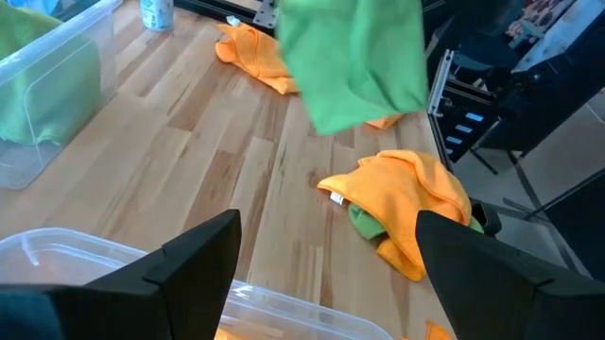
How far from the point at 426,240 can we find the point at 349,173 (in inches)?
14.37

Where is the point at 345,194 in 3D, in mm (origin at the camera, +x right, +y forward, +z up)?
(58, 432, -30)

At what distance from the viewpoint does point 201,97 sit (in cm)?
52.3

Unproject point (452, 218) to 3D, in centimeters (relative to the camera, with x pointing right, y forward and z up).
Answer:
(20.9, 43.1, -6.5)

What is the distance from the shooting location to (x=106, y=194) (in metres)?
0.36

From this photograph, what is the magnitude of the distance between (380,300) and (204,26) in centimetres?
64.8

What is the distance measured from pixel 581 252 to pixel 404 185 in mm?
2122

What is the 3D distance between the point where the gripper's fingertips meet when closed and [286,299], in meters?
0.12

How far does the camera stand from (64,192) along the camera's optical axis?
35.1 centimetres

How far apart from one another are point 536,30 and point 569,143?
1.06 metres

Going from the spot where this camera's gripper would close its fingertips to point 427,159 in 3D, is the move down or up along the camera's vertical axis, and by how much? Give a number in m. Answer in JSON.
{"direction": "up", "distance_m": 0.040}

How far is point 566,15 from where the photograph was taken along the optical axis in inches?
85.72

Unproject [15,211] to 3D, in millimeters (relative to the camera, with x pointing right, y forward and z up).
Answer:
(-307, 322, -41)

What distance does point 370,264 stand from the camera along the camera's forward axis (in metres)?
0.41

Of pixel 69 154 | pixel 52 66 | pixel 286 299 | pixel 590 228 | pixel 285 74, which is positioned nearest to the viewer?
pixel 286 299

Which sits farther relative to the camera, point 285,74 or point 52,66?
point 285,74

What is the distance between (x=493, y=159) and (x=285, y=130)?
7.982 feet

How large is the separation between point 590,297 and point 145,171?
434mm

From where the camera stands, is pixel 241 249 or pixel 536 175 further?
pixel 536 175

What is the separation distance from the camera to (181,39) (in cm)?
61.8

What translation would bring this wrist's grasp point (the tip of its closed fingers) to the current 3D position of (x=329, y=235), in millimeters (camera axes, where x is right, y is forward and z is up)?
(24, 308, -67)

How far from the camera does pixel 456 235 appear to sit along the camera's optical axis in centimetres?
8.4

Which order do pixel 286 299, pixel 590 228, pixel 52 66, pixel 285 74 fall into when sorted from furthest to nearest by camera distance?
pixel 590 228, pixel 285 74, pixel 52 66, pixel 286 299

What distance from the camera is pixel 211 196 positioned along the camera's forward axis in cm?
40.4

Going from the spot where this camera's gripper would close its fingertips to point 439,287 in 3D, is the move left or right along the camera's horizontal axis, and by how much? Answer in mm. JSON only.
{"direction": "right", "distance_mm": 30}

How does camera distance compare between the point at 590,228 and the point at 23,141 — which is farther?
the point at 590,228

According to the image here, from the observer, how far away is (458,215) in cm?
43.1
